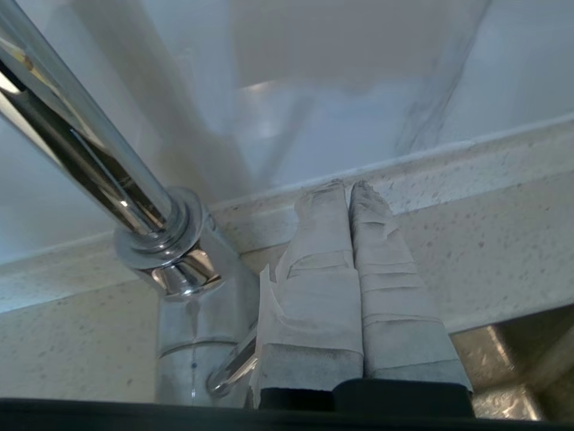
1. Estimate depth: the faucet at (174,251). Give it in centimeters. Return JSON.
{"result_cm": 15.3}
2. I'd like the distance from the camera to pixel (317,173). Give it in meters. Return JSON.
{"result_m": 0.221}
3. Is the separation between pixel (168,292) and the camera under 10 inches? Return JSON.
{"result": true}
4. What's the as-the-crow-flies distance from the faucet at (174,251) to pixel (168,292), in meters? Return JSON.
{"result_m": 0.033}
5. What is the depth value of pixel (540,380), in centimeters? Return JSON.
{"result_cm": 34.7}
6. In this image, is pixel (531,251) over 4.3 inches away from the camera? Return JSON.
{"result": true}
